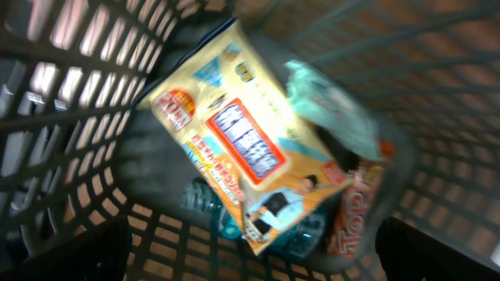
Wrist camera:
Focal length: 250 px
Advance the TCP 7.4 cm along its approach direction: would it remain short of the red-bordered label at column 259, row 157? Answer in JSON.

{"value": true}

